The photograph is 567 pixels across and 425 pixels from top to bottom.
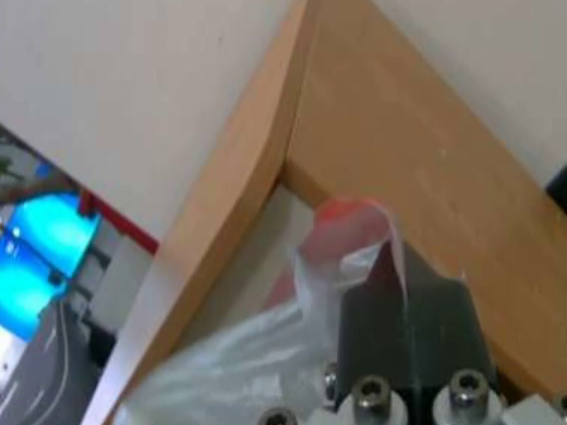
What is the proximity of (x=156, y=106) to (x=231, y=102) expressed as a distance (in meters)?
0.100

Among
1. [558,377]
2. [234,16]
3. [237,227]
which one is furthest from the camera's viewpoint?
[234,16]

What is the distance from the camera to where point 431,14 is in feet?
1.893

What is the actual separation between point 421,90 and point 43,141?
1.732 ft

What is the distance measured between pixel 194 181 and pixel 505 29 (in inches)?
17.43

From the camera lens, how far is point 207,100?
26.30 inches

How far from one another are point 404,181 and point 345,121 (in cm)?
5.4

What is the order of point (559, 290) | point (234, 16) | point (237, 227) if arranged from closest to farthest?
point (237, 227) < point (559, 290) < point (234, 16)

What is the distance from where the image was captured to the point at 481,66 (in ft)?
1.948

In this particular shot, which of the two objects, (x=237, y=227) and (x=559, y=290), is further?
(x=559, y=290)

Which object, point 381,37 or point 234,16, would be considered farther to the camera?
point 234,16

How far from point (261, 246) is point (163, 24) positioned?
405 millimetres

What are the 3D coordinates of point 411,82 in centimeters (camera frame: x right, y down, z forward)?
(13.0, -9.9, 48.4)

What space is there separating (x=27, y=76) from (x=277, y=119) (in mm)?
526

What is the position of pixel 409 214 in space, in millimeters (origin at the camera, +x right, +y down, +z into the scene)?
(86, 1, 325)

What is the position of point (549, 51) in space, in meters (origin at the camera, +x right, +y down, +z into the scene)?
(0.333, -0.153, 0.576)

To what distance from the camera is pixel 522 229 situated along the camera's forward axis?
46.4cm

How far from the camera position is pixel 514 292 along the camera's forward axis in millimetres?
369

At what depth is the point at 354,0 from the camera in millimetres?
502

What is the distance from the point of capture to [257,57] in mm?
631

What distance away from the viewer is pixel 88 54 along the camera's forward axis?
66.5cm

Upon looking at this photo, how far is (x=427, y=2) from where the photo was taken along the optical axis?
572 millimetres
